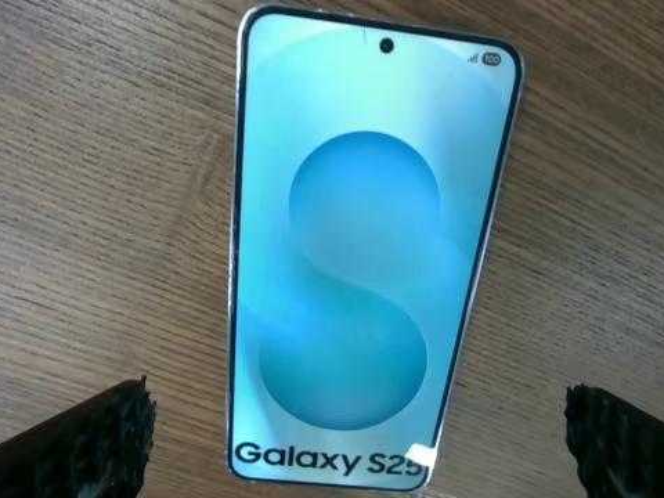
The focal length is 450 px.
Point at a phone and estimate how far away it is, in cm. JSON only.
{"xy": [378, 101], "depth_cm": 11.5}
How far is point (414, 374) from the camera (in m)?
0.142
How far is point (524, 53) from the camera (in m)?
0.122
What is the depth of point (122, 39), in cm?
11.5
